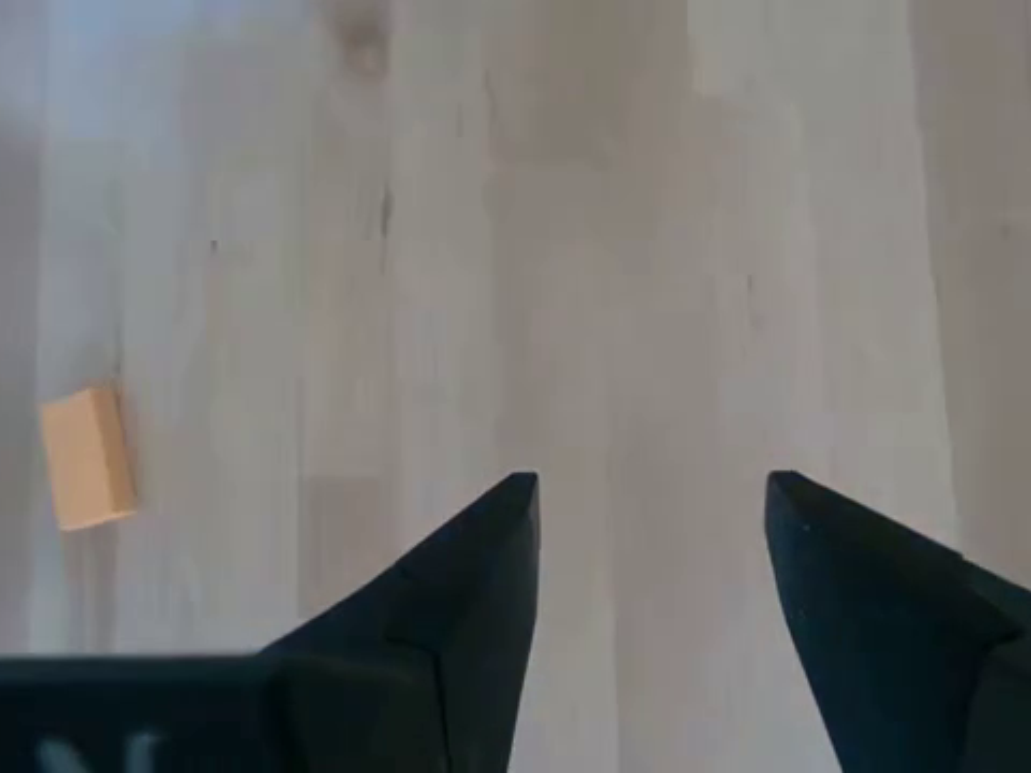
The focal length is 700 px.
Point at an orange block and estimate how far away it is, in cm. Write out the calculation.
Location: (89, 456)
Edge pixels: (76, 391), (99, 524)
Span in the image = √((99 − 76)² + (524 − 391)²) = 135 px
Real span ≈ 6.4 cm
Distance = focal length × real span / span in the image = 700 × 6.4 / 135 = 33.2 cm
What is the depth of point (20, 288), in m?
0.35
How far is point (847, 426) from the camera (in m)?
0.29
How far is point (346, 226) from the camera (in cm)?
32.9
